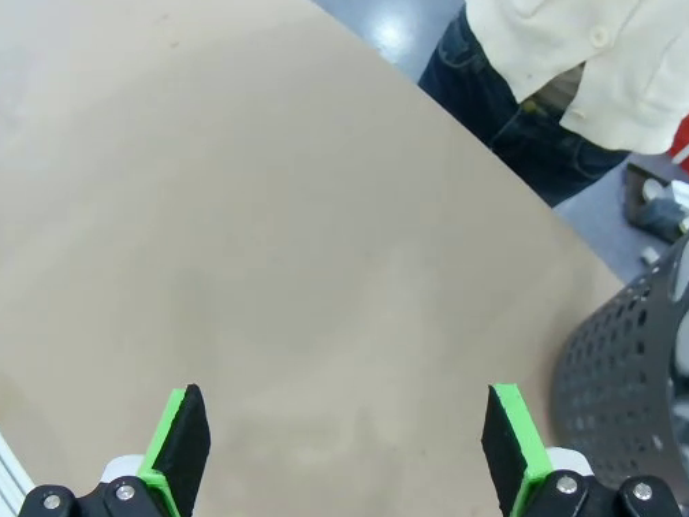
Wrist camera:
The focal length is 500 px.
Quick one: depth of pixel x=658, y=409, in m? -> 0.269 m.
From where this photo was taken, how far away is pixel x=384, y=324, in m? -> 0.458 m.
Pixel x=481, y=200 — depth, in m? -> 0.523 m.
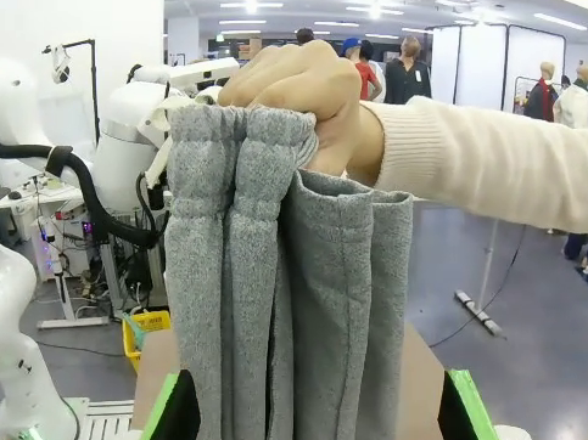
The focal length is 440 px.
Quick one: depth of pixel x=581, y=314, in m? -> 2.352 m.
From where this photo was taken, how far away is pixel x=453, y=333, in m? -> 2.280 m.
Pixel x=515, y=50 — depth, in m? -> 4.882 m.
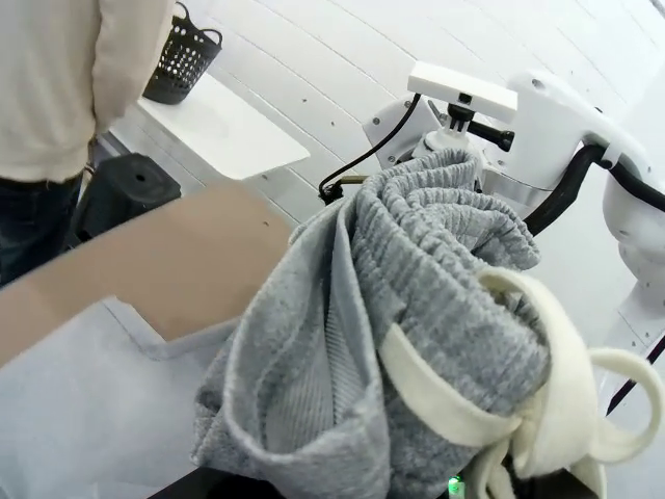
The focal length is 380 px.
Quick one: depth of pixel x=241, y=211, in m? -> 0.737 m.
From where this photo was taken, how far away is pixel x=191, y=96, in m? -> 1.030 m.
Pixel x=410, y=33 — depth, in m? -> 1.414 m.
